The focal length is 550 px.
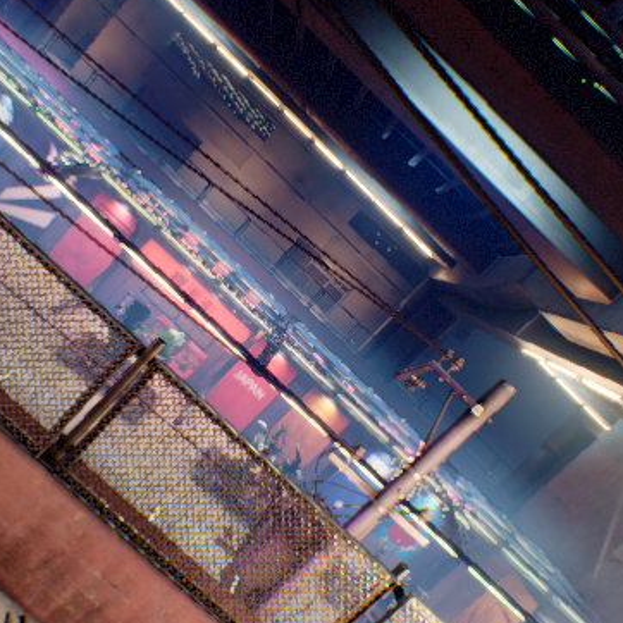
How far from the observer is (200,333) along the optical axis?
89.1ft

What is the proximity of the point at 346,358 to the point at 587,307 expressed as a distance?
13269mm

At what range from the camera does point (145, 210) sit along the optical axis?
52.8 feet

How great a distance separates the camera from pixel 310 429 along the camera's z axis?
1089 inches

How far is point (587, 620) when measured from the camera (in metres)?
18.9

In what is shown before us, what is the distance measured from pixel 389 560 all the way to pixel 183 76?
129 ft

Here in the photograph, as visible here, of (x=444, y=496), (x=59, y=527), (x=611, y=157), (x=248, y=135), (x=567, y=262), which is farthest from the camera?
(x=248, y=135)

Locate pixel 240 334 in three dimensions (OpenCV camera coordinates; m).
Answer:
(-3.60, 1.18, 26.90)

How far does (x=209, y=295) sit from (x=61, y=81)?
478 inches

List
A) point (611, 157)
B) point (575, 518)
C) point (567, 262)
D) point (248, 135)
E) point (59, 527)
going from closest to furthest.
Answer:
point (59, 527) < point (611, 157) < point (567, 262) < point (575, 518) < point (248, 135)

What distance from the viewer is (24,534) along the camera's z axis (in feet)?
13.0

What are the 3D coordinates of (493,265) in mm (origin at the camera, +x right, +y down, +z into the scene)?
(8113, -2013, 25655)

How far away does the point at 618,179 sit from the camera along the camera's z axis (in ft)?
31.7

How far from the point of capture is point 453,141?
14545 mm

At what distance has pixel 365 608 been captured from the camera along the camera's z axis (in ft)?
13.0

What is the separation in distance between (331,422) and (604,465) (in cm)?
1277

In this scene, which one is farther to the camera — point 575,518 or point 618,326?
point 575,518

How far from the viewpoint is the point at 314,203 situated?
46.8 meters

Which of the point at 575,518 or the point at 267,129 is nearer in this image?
the point at 575,518

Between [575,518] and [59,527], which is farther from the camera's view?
[575,518]

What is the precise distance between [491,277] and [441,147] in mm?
22327

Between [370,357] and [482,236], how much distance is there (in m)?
13.3

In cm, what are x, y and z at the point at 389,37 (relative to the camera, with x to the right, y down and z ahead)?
(190, -684, 1421)
